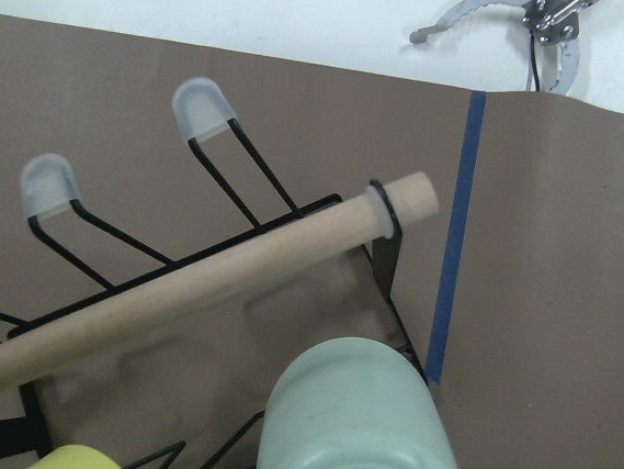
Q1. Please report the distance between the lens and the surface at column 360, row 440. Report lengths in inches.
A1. 5.6 inches

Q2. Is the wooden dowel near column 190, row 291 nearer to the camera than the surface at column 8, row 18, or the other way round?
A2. The wooden dowel near column 190, row 291

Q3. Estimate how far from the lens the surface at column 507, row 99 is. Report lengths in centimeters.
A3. 34.1 centimeters

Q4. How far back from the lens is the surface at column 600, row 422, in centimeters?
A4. 29.2 centimeters

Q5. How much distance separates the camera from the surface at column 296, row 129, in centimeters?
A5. 35.4 centimeters

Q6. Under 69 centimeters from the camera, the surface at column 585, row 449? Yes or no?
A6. Yes

